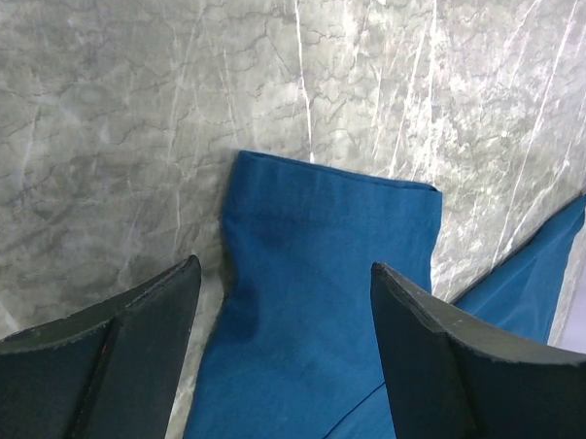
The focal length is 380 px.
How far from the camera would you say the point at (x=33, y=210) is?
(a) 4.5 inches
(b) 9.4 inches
a
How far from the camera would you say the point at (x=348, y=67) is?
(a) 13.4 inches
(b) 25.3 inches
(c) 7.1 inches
c
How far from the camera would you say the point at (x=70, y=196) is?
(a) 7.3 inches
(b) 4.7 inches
b
